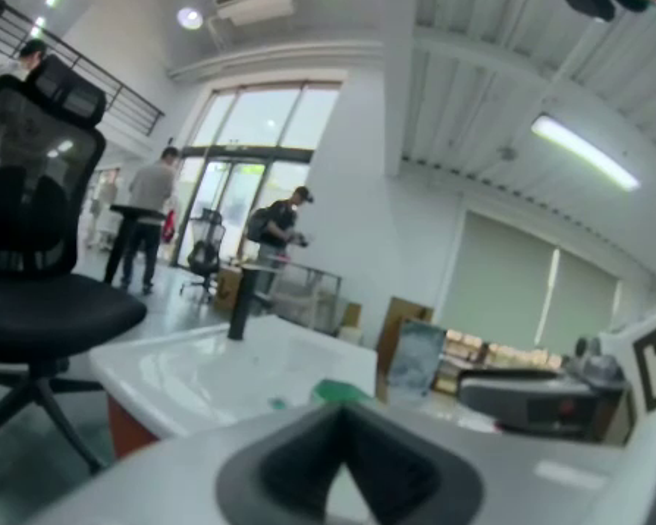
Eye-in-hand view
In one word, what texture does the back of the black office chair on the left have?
Mesh
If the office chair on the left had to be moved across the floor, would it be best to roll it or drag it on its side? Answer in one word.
Roll
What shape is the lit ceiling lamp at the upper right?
A long, narrow bar
How far into the scene is point x=305, y=232, counting from the camera? (Unit: feet)
Approx. 10.3 feet.
How far apart are the spot located at x=342, y=390 and point x=515, y=206 in real space, point to point? (Unit: feet)
Approx. 12.6 feet.
